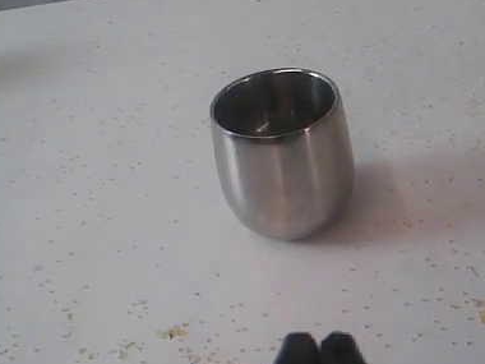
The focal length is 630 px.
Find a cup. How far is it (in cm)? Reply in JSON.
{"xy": [283, 151], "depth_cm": 30.5}
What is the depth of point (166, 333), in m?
0.31
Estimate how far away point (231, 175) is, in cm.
32.9
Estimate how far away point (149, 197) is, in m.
0.40
